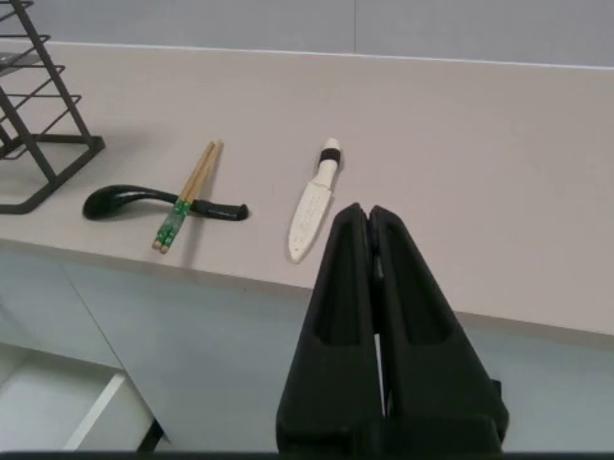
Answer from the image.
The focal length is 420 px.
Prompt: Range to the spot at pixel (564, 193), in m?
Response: 0.371 m

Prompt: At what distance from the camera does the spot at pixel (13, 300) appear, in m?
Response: 0.522 m

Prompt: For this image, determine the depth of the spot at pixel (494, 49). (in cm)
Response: 72.1 cm

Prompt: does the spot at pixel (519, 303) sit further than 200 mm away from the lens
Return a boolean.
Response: true

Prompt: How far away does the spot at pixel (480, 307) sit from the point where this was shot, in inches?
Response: 11.5 in

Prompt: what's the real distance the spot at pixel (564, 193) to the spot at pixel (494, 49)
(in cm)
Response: 46.4 cm

